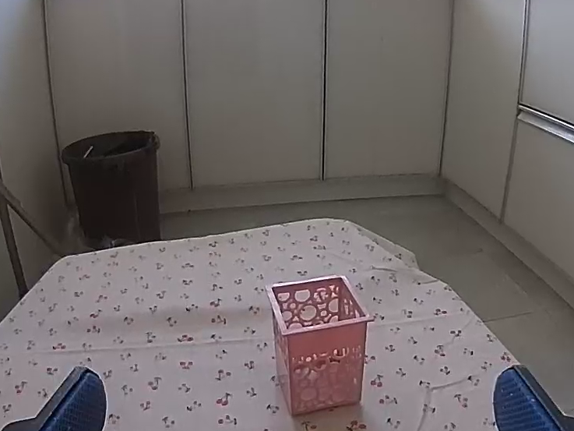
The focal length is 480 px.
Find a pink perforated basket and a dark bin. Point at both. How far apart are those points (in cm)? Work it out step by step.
Pink perforated basket: pixel (308, 372), depth ≈ 40.4 cm
Dark bin: pixel (114, 175), depth ≈ 107.2 cm
Gap in the image plane ≈ 52.2 cm
Depth gap = 107.2 − 40.4 = 66.8 cm
Distance = √(gap in the image plane² + depth gap²) = √(52.2² + 66.8²) = 84.8 cm
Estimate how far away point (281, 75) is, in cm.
132.5
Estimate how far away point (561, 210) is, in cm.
97.7
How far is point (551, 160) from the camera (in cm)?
98.9
